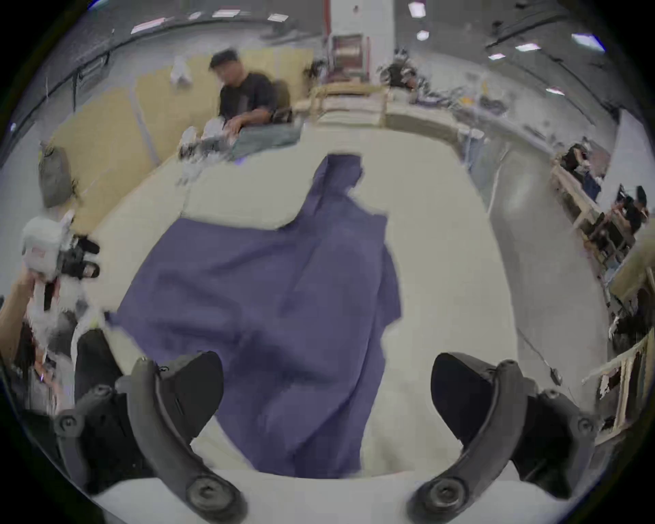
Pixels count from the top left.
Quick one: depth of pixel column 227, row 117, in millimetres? Around 1134 mm.
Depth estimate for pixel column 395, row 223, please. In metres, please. Its depth is about 0.398 m.
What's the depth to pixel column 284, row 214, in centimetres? 44.7 cm or so.
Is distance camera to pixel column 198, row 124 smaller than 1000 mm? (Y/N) N
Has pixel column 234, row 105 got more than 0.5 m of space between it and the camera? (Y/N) Y
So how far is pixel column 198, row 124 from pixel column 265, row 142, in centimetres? Best guess: 148.7 cm.
